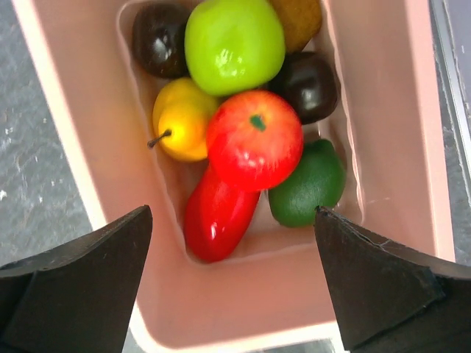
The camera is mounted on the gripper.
How wide is the red apple located at <254, 132> where the fingers would close on it?
Answer: Around 72mm.
which of the red apple located at <254, 132> and the green fruit located at <316, 183> does the camera see from farther away
Answer: The green fruit.
